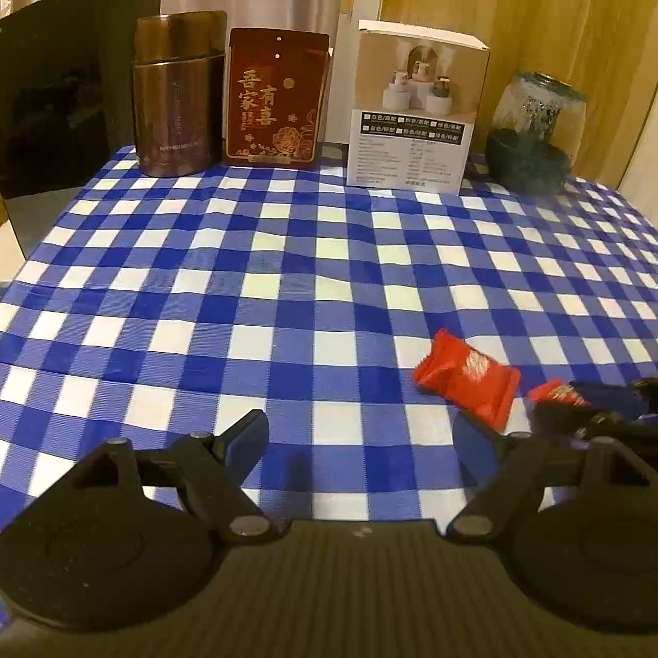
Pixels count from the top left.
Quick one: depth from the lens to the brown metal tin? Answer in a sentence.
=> In camera coordinates, the brown metal tin has a depth of 326 mm.
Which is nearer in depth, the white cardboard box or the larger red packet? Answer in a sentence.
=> Between the white cardboard box and the larger red packet, the lens is nearest to the larger red packet.
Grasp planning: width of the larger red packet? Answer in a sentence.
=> To grasp the larger red packet, the gripper must open about 36 mm.
